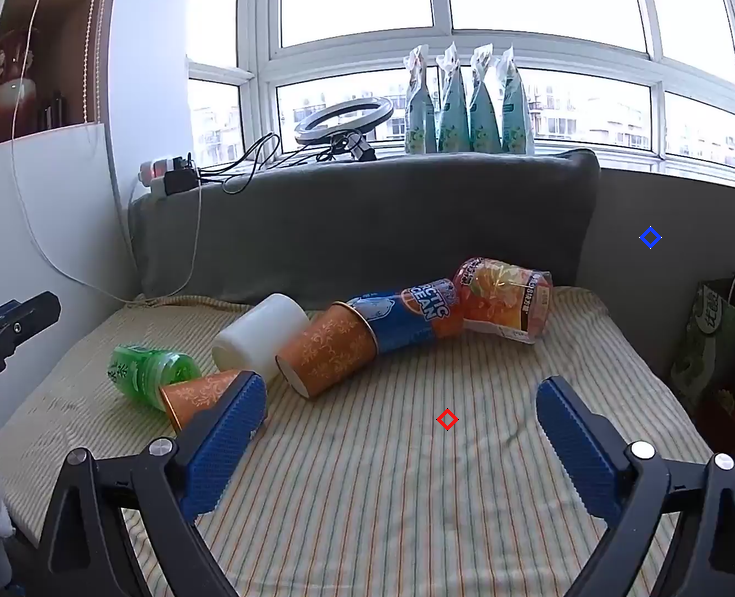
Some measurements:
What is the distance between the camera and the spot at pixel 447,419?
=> 27.6 cm
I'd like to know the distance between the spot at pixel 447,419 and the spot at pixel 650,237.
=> 45.7 cm
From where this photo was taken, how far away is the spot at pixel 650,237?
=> 40.6 cm
